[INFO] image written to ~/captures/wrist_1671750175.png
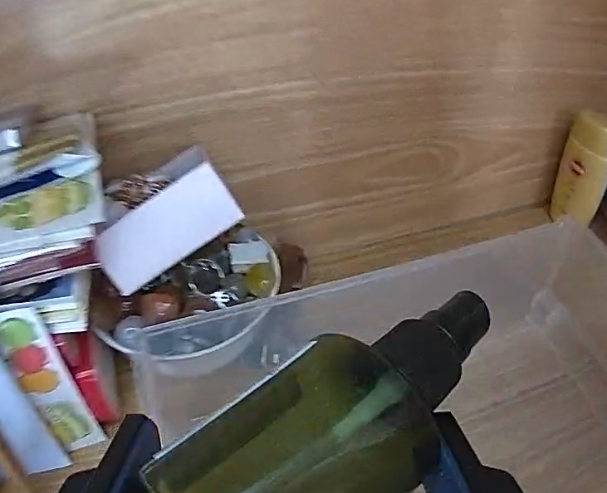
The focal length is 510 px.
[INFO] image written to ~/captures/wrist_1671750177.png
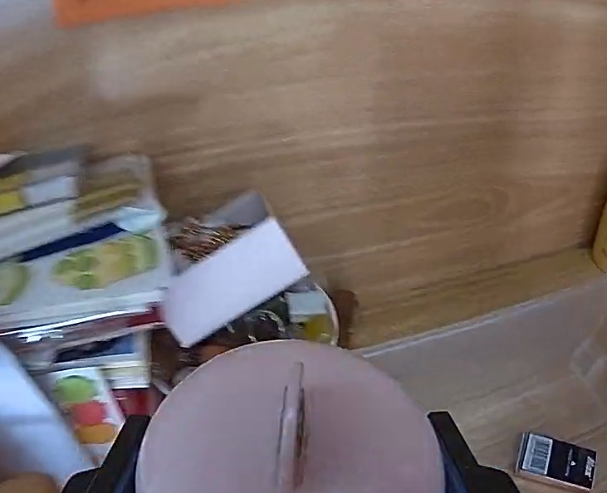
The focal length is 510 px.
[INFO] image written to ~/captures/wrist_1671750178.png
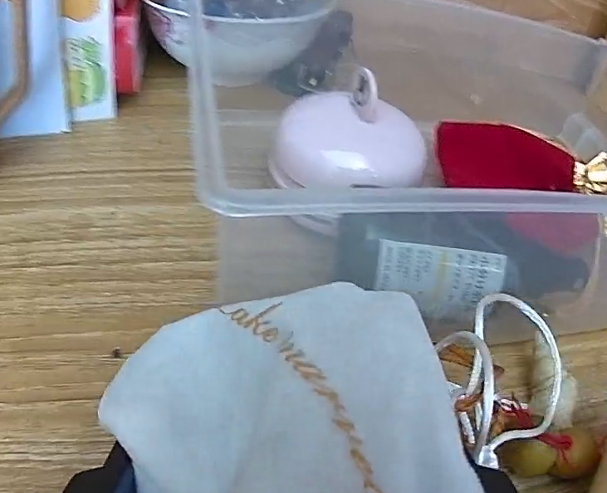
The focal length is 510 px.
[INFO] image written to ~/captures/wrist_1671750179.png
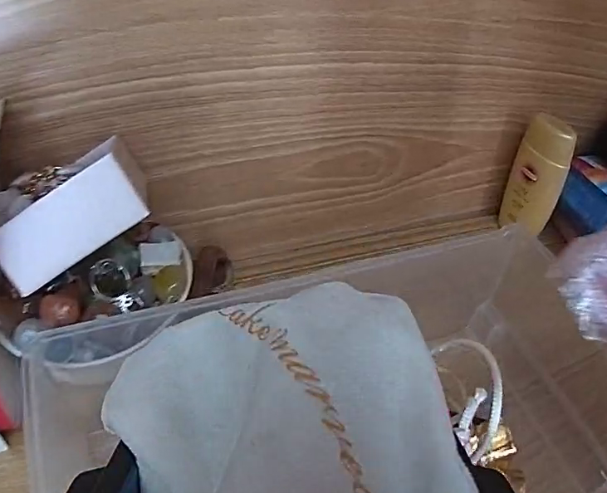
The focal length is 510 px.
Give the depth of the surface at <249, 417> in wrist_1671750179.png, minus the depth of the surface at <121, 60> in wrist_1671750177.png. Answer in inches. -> -5.7 inches
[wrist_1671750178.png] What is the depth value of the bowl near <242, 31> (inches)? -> roughly 9.0 inches
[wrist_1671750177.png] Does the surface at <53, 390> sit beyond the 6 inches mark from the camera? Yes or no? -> yes
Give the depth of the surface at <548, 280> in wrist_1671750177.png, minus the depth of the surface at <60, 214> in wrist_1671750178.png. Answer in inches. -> 7.4 inches
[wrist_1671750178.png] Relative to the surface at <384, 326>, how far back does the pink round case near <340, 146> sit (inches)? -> roughly 3.2 inches
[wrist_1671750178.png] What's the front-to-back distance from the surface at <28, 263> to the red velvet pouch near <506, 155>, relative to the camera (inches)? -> roughly 2.3 inches
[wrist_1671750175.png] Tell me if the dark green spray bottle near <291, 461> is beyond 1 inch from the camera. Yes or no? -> yes
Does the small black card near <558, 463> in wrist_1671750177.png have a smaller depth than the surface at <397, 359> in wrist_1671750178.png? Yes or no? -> no
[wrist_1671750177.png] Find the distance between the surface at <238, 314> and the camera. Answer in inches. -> roughly 9.5 inches
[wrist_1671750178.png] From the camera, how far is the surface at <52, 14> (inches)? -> roughly 7.3 inches
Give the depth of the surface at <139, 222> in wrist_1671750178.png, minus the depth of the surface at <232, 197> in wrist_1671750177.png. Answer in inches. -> -4.0 inches
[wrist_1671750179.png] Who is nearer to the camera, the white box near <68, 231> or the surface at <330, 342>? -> the surface at <330, 342>
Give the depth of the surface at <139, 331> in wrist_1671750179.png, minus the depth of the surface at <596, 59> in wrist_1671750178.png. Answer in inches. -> -2.3 inches
